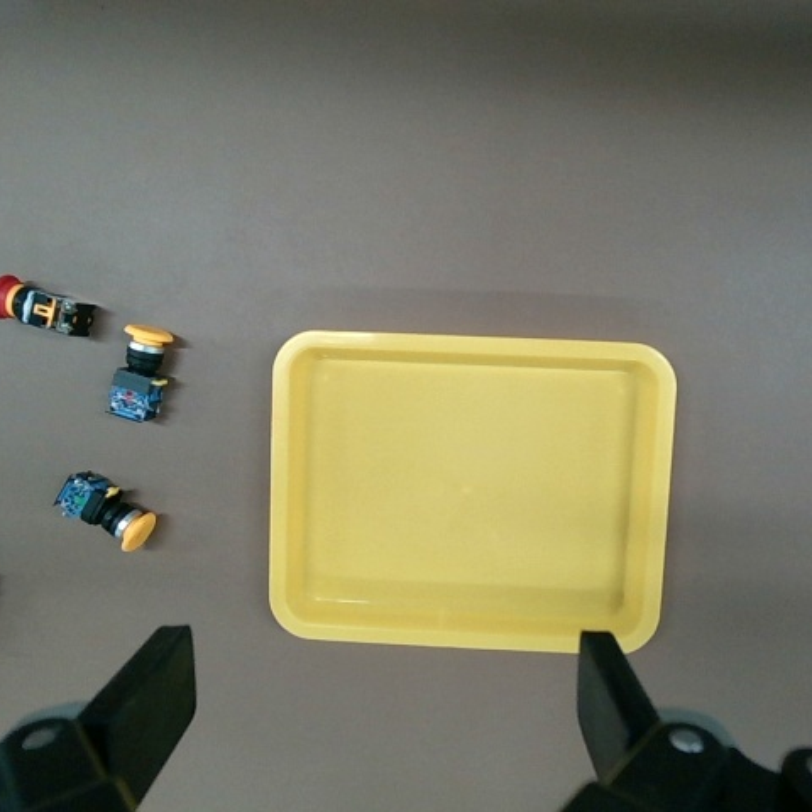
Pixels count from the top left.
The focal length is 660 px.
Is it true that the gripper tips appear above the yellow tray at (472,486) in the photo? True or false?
False
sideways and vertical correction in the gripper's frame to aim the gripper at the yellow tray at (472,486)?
Right: 4.6 cm, then down: 5.6 cm
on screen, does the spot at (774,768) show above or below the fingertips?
Below
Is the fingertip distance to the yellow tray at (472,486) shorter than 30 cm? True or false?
False
